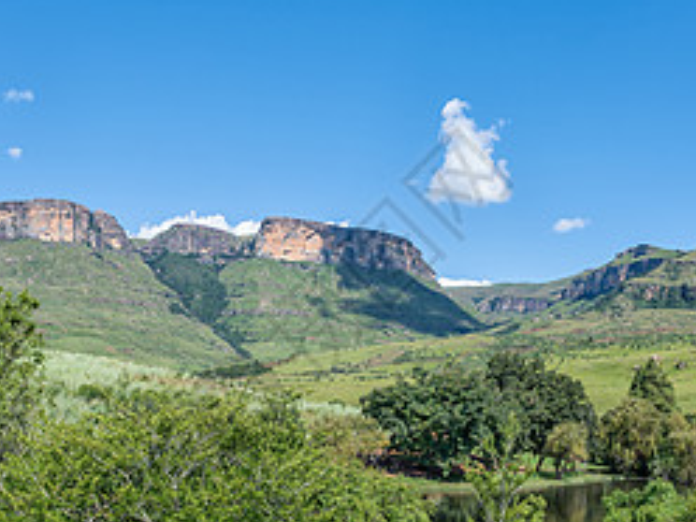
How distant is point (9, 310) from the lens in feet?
86.9

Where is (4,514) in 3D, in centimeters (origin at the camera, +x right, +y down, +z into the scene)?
(-702, 522, 1993)

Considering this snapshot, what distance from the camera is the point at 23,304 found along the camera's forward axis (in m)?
27.5

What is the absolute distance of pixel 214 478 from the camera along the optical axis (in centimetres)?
2122

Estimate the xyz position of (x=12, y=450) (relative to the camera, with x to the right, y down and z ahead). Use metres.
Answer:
(-8.69, 4.96, 25.36)

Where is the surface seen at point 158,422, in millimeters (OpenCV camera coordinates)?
(-4108, 3542, 21244)

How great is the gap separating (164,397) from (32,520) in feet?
14.2

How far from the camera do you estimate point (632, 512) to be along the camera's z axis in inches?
1438

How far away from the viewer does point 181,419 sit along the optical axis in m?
21.4

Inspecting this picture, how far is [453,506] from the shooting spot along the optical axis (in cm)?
7831

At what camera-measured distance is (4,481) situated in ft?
71.8

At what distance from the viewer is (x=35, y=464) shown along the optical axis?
2130cm

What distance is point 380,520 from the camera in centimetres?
3136
